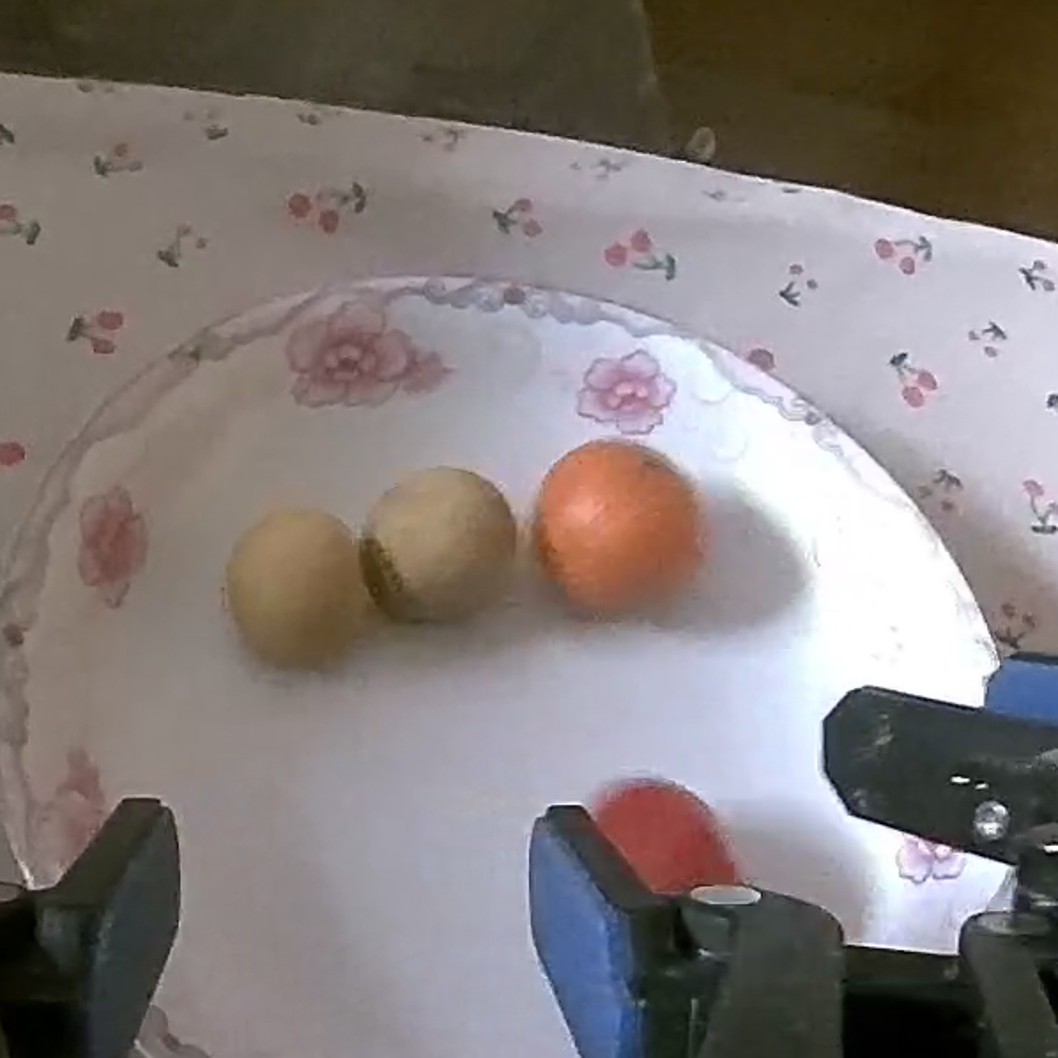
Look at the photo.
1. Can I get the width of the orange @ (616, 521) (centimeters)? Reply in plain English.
To grasp the orange @ (616, 521), the gripper must open about 3.3 centimeters.
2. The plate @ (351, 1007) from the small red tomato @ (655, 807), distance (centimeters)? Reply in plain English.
The plate @ (351, 1007) and the small red tomato @ (655, 807) are 6.6 centimeters apart.
